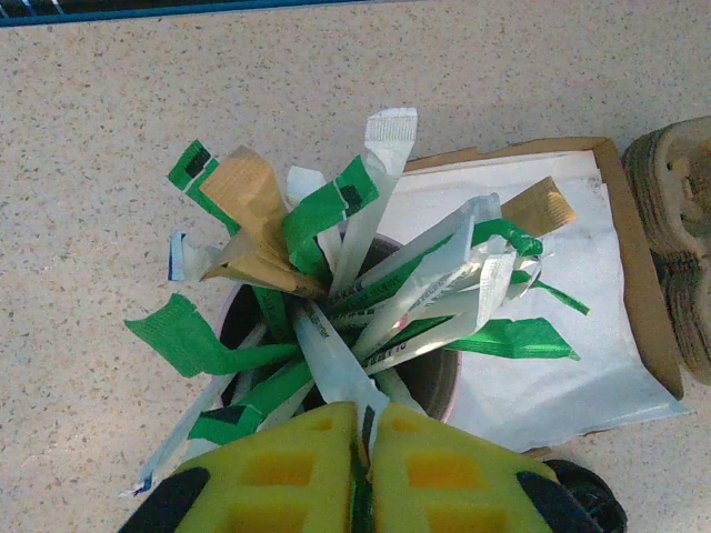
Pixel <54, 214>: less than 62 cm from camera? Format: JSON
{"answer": true}
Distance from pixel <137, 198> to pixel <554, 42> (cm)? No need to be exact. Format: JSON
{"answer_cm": 40}
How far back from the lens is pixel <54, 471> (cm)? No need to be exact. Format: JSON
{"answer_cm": 28}
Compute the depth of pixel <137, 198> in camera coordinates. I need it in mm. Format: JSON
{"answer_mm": 311}
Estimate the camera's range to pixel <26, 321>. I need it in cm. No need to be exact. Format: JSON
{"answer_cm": 29}
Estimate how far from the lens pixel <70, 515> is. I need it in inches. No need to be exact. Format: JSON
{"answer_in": 11}
